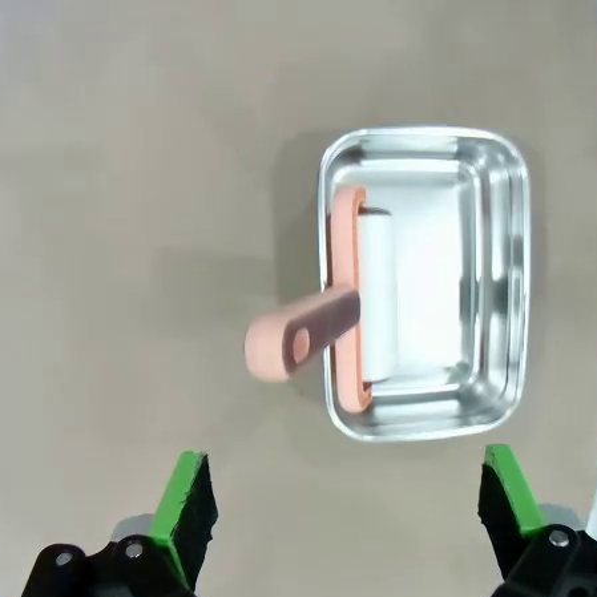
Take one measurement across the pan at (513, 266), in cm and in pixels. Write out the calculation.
True span ≈ 18.7 cm
Edge pixels: (421, 128), (429, 438)
Span in the image = √((429 - 421)² + (438 - 128)²) = 310 px
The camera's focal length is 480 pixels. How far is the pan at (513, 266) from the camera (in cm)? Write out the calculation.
Distance = focal length × true span / span in the image = 480 × 18.7 / 310 = 29.0 cm
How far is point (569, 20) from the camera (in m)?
0.30
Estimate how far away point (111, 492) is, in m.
0.34
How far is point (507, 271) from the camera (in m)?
0.30
